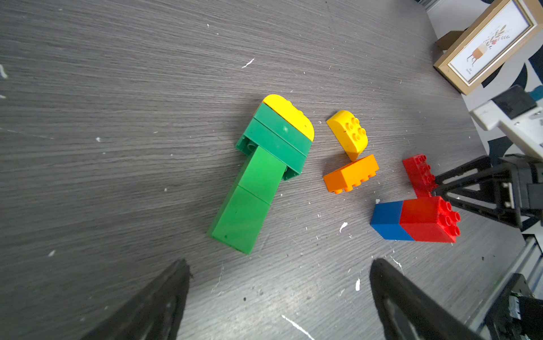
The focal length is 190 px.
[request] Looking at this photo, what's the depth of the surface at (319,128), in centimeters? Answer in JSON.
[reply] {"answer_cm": 24.9}
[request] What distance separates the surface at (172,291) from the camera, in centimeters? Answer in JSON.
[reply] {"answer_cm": 8.4}
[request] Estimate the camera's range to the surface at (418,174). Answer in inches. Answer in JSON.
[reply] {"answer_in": 11.9}
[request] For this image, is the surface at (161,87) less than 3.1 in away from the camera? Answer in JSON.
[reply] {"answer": false}
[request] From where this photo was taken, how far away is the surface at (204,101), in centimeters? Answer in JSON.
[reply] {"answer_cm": 18.7}
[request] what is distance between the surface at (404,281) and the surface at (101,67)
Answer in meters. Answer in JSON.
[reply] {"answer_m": 0.241}
